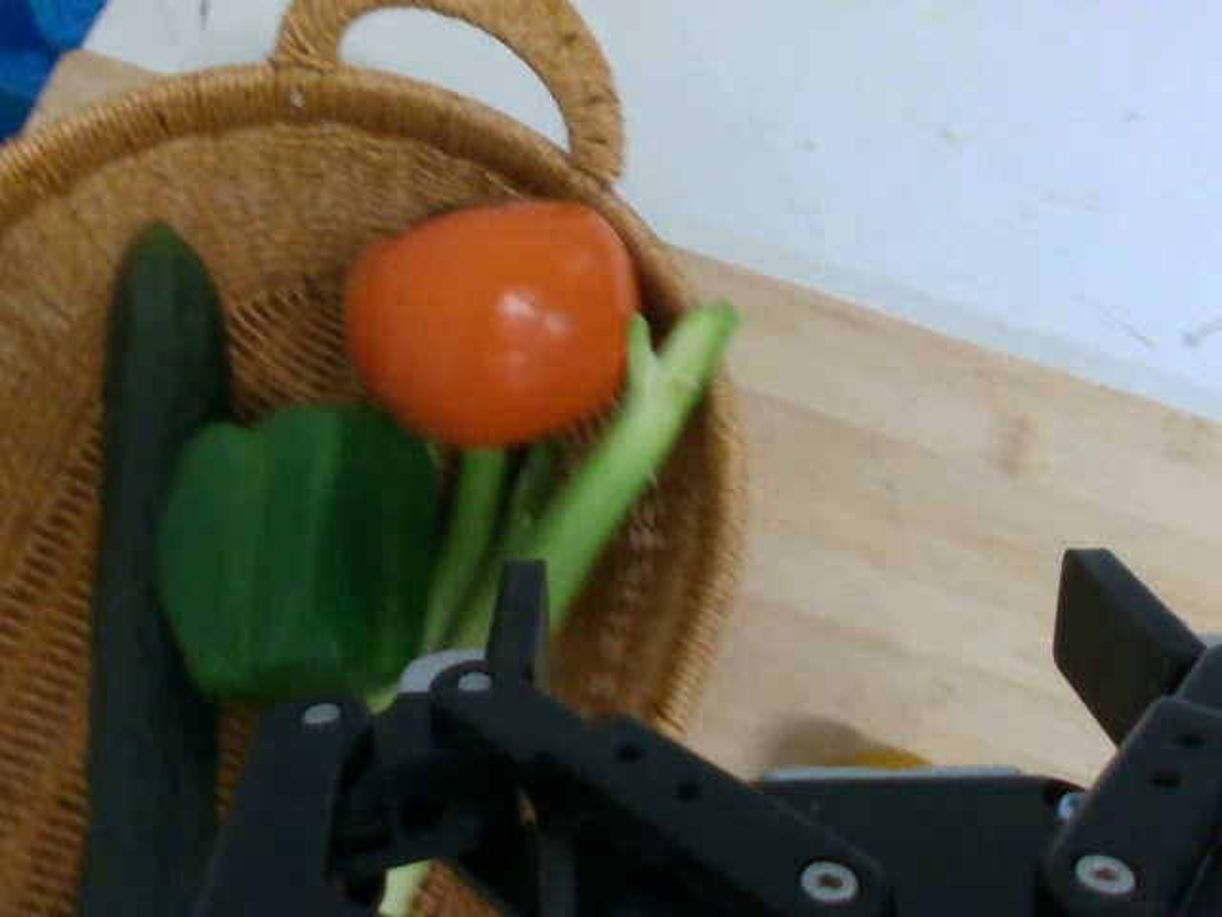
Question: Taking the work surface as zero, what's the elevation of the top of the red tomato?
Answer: 11.7 centimeters.

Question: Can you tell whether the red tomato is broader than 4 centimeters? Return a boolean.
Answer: True

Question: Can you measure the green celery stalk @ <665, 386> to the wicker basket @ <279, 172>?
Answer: 15.5 centimeters.

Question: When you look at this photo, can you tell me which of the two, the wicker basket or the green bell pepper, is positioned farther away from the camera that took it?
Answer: The wicker basket.

